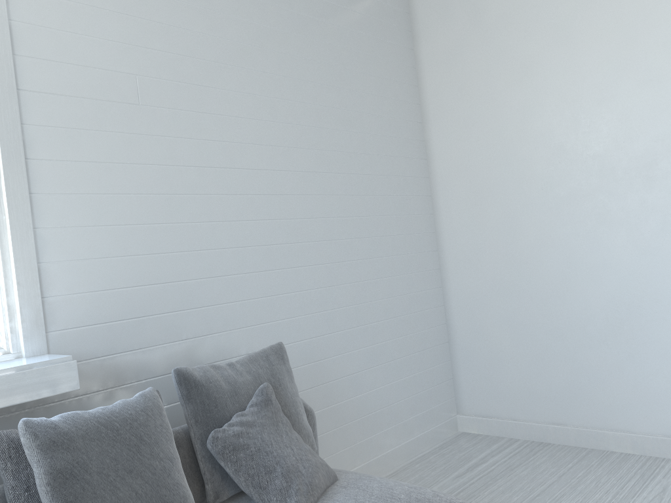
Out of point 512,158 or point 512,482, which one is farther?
point 512,158

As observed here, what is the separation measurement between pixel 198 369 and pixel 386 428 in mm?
1895

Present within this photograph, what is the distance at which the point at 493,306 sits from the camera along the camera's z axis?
4.38 m

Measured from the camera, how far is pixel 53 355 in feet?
7.67

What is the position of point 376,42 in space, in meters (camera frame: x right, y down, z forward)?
(0.30, -1.64, 4.32)

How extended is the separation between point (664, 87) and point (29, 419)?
373 centimetres

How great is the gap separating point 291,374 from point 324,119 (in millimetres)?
1789

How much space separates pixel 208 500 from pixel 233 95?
2.13 m

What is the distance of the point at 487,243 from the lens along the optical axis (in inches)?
172

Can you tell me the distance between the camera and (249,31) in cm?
343

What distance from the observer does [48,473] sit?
185 centimetres

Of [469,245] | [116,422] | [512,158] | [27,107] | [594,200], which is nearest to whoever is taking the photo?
[116,422]

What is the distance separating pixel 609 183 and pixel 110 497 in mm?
3366

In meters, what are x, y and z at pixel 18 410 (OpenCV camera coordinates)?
(-1.28, 0.60, 2.35)

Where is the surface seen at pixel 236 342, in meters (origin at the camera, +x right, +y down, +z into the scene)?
(-0.54, 0.44, 3.16)

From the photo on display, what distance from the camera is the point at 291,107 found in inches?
143

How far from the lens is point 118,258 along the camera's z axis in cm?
272

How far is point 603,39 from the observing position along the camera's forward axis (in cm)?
371

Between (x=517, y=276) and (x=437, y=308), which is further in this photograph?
(x=437, y=308)

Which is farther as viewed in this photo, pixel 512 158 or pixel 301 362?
pixel 512 158

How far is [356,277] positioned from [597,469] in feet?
6.29

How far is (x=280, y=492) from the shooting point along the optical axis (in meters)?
2.23

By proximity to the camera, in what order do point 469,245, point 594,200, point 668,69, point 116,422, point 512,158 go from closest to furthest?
point 116,422 < point 668,69 < point 594,200 < point 512,158 < point 469,245
